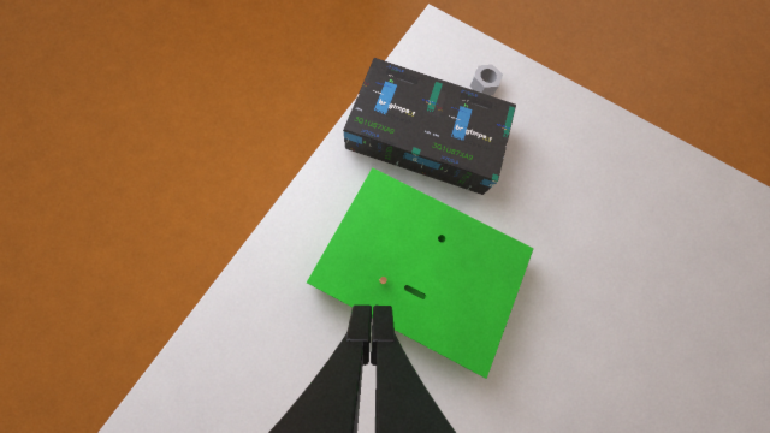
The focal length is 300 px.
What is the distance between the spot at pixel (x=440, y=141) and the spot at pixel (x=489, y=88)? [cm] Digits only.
11.8

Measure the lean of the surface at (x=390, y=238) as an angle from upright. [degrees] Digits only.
90

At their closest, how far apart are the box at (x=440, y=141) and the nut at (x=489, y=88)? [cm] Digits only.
3.0

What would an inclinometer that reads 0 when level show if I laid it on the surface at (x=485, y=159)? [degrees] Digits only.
0

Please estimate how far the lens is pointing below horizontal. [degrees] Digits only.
74

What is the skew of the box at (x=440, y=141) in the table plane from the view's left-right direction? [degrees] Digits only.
18

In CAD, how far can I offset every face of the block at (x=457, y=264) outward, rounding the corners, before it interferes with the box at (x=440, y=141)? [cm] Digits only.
2.5

